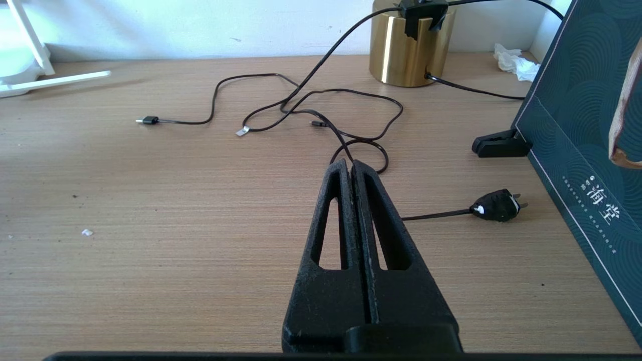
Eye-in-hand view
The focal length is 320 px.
<question>When you look at this picture and think about how far things are from the camera, which would you say is nearer, the dark box located at x=592, y=145 or point x=142, y=113?</question>
<answer>dark box located at x=592, y=145</answer>
<question>the camera and point x=195, y=110 less than 100 centimetres apart?</question>
<answer>Yes.</answer>
<question>Give me the depth of point x=221, y=223. Report lengths in cm. Digits only.</question>
<answer>34.5</answer>
<question>i need the depth for point x=29, y=228
Report lengths in cm. Digits only.</question>
<answer>34.9</answer>
<question>depth from camera for point x=129, y=171
Report lengths in cm. Digits only.</question>
<answer>40.3</answer>
<question>Okay, how far behind point x=41, y=305 does point x=28, y=241 sit (cm)? Digits only.</question>
<answer>4.7</answer>
